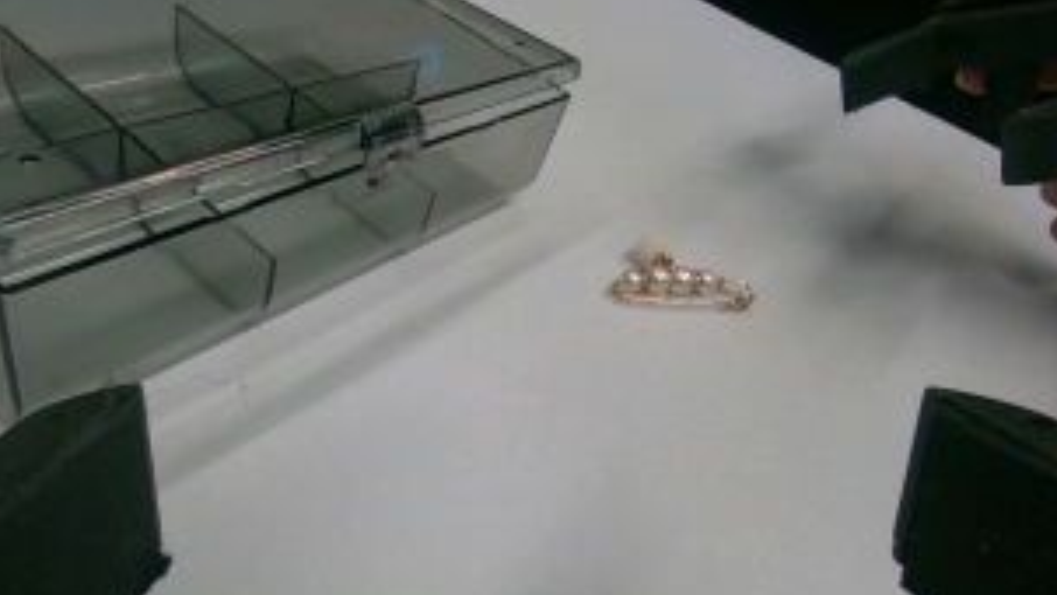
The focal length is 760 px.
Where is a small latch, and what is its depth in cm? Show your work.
Position in the image: (393, 124)
Edge pixels: (388, 108), (397, 171)
Span in the image = sqrt((397 - 388)**2 + (171 - 108)**2) = 64 px
Actual span ~ 1.5 cm
Depth = focal length * actual span / span in the image = 760 * 1.5 / 64 = 17.8 cm
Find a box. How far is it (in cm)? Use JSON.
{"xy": [120, 141], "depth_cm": 19.5}
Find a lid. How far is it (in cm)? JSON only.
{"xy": [176, 54], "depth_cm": 26.3}
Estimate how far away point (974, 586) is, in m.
0.076
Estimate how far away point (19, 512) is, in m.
0.063
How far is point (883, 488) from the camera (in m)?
0.225
